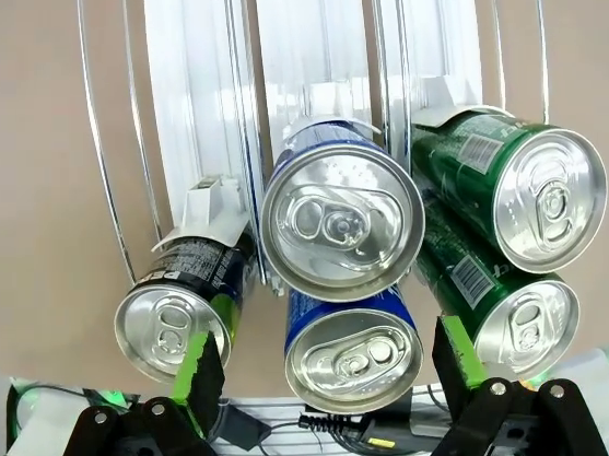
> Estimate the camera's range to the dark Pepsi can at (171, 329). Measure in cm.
around 15.7 centimetres
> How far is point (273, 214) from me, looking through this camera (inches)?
around 4.8 inches
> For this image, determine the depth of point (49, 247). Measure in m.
around 0.282 metres
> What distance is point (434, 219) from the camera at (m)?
around 0.218 metres
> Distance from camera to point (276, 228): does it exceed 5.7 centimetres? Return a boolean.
true
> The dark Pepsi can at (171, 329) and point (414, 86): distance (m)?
around 0.201 metres
